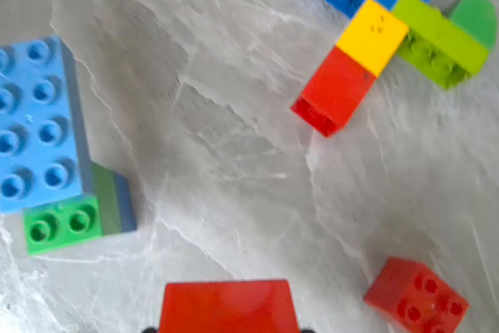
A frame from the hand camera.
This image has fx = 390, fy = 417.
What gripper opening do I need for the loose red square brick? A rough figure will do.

About 32 millimeters

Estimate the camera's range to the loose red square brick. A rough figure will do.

About 201 millimeters

